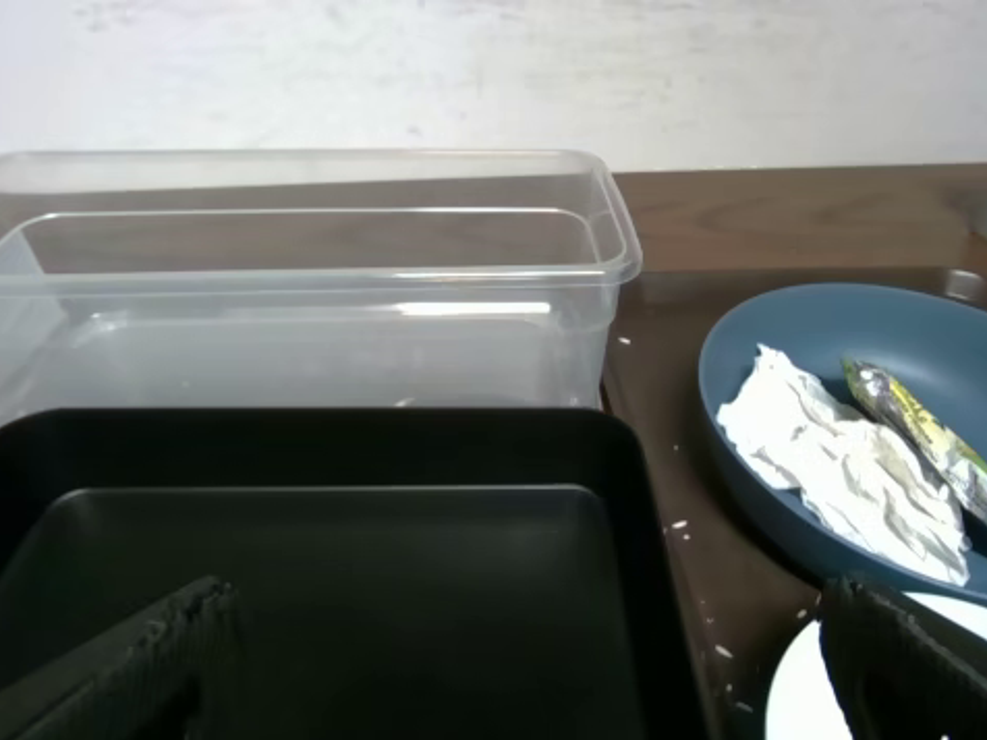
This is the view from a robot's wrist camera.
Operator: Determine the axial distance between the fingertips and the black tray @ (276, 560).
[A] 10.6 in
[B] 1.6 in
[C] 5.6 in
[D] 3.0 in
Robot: [C] 5.6 in
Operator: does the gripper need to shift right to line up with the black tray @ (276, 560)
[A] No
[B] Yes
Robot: [A] No
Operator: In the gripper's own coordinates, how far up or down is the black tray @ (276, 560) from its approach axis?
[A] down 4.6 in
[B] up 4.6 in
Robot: [A] down 4.6 in
